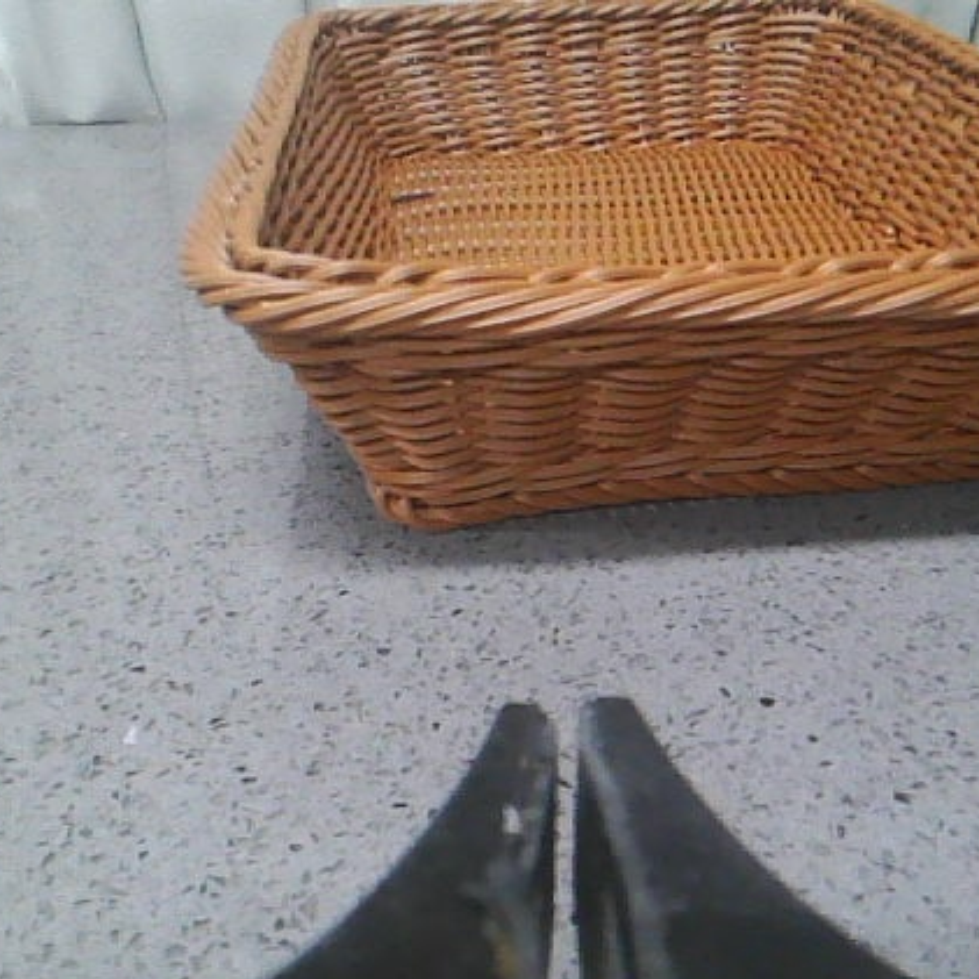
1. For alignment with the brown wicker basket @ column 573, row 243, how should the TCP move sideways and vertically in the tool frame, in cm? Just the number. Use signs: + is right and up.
(0.9, 1.9)
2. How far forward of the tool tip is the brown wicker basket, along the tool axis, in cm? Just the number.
31.3
